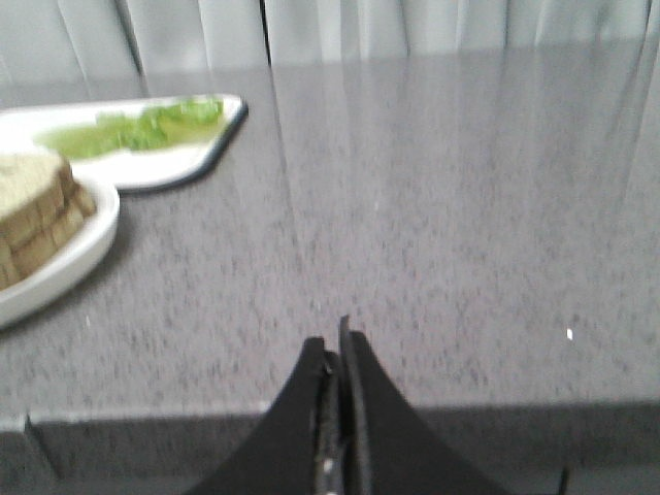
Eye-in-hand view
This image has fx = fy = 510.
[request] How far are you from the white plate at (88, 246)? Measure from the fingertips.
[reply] 0.207 metres, roughly.
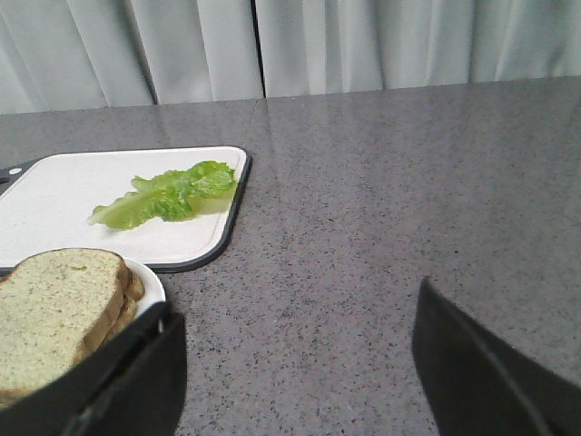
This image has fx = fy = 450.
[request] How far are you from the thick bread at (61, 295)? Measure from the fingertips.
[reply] 0.279 metres, roughly.
